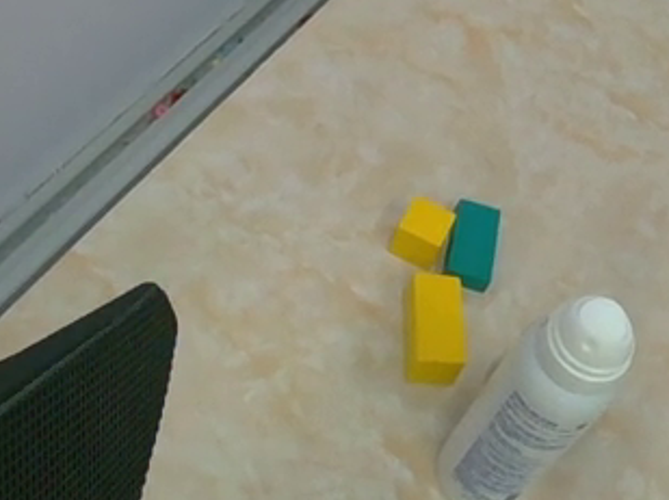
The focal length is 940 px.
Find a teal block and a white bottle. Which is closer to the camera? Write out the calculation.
Teal block: at (470, 260), depth ~ 51.1 cm
White bottle: at (546, 395), depth ~ 34.7 cm
Compare the depths: 34.7 < 51.1
Answer: white bottle
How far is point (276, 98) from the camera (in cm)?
56.0
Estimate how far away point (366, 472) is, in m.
0.438
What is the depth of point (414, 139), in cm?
56.8
